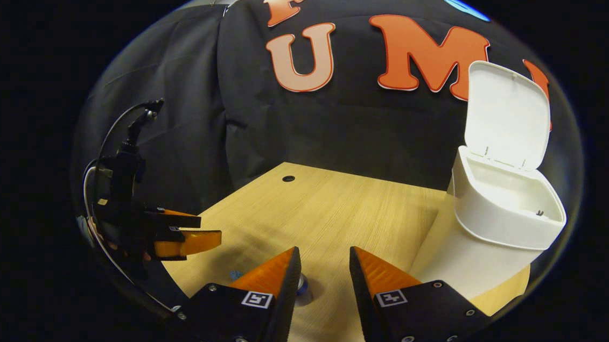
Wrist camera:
Prompt: What's the spatial distance between the surface at (x=268, y=233) and the surface at (x=202, y=163) (millimeters)? Just the number.
Response: 485

Prompt: Camera distance of the surface at (x=242, y=189) (millimeters)? Just the number.
Response: 693

Prompt: I need to know which of the surface at (x=403, y=82) and the surface at (x=408, y=175) is farther from the camera.
Response: surface at (x=408, y=175)

Prompt: What's the depth to the surface at (x=268, y=233) (millimeters)? Just the number.
Response: 439

Prompt: Can you tell how much farther the camera is from the surface at (x=202, y=163) than from the surface at (x=439, y=276) (millimeters)? Just the number.
Response: 527

